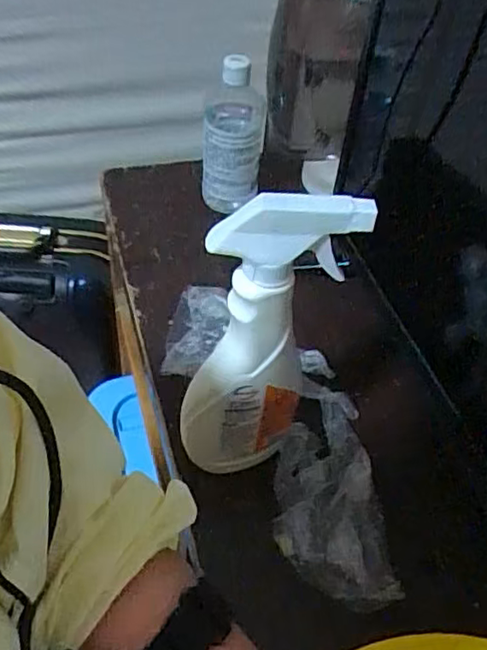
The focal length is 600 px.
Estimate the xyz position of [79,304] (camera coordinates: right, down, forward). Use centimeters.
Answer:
(-30.1, -3.8, 110.7)

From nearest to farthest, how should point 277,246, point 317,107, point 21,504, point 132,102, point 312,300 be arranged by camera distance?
point 21,504 → point 277,246 → point 312,300 → point 317,107 → point 132,102

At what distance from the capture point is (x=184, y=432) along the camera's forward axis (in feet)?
1.585

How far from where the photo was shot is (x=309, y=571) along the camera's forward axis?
451 millimetres

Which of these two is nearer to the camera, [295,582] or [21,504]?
[21,504]

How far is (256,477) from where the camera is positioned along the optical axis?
521 millimetres

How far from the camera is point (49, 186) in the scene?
1.232m

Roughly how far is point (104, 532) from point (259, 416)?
20.9cm

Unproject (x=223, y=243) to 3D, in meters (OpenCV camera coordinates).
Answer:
(-0.012, -0.048, 0.357)

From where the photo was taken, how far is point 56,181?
4.041 ft

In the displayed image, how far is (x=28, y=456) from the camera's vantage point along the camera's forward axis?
23.9 cm

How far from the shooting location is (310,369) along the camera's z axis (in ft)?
1.956

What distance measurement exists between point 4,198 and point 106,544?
114.1cm

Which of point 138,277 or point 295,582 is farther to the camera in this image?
point 138,277

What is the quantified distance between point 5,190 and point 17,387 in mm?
1126

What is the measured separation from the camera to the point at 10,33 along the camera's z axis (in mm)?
1194

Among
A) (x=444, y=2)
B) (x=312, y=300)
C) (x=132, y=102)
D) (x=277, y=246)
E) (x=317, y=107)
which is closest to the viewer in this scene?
(x=277, y=246)

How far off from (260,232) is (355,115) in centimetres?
32.4

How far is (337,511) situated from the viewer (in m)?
0.482

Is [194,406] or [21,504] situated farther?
[194,406]

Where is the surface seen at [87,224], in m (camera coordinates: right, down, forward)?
(-0.301, -0.193, 1.165)

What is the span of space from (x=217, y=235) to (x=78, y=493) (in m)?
0.166

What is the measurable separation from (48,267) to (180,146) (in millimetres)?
379
